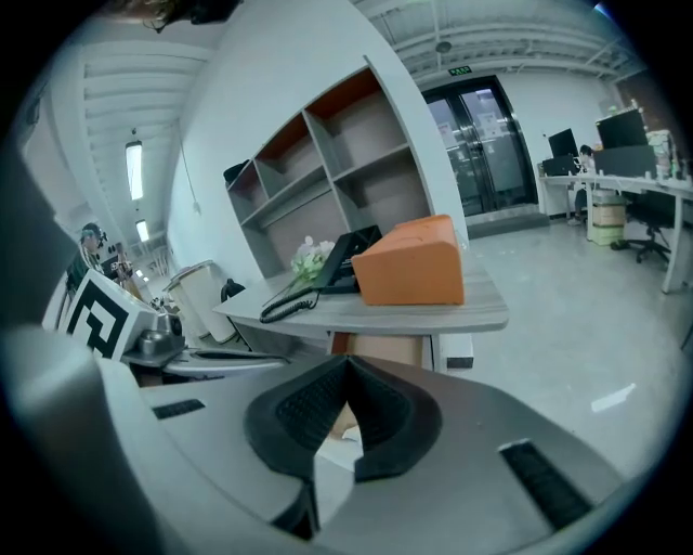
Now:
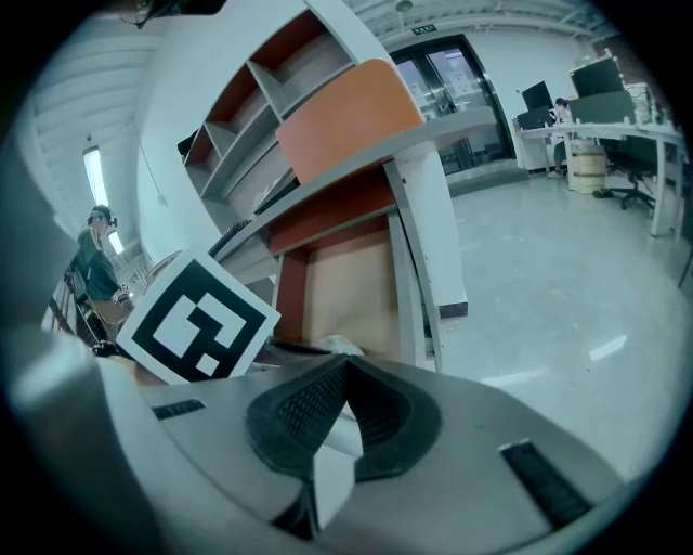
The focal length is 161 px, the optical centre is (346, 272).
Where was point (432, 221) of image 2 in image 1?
hidden
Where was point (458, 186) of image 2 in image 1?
[479, 229]
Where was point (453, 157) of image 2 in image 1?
[477, 199]
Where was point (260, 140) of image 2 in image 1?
[306, 188]
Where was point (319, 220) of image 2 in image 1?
hidden
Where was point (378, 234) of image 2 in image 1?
hidden
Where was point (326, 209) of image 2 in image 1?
hidden
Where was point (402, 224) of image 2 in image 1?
[430, 341]
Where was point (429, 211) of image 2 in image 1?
hidden
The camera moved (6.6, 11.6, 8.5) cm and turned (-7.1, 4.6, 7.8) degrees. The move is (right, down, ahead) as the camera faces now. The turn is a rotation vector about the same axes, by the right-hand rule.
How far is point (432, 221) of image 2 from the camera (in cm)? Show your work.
Match in image 1: hidden, so can't triangulate
Estimated depth ≈ 51.5 cm
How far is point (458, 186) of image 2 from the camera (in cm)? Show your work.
Match in image 1: (479, 229)
Lens distortion: too large to triangulate
Estimated depth ≈ 212.5 cm
